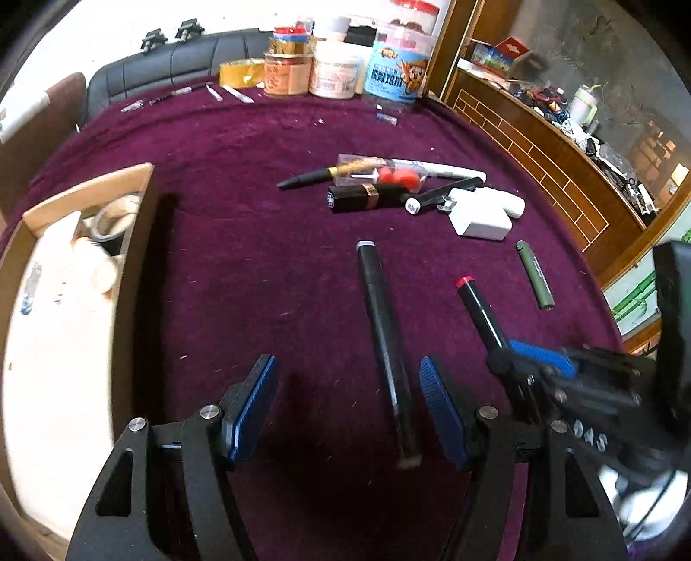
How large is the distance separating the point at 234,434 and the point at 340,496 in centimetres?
8.3

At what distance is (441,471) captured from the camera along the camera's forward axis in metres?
0.12

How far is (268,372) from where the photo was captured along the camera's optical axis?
0.334ft

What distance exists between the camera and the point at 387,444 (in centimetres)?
12.8

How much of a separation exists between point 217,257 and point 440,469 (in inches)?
7.89

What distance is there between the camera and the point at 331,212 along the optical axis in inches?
8.43

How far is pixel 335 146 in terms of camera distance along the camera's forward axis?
10.97 inches

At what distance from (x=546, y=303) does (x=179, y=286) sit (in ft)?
1.00

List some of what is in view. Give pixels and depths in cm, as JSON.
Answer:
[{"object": "black pen", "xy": [385, 341], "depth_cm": 15.0}]

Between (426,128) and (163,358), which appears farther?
(426,128)

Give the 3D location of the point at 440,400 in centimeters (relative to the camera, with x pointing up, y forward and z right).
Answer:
(-4.1, 8.8, 3.5)

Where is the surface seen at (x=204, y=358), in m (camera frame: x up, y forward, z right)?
(-0.039, 0.133, -0.082)

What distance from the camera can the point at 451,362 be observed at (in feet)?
0.53

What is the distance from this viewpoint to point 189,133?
25.7cm

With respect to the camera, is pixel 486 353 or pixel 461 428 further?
pixel 486 353

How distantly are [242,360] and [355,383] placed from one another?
66 millimetres

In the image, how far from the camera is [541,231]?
0.28m

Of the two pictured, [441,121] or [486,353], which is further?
[441,121]
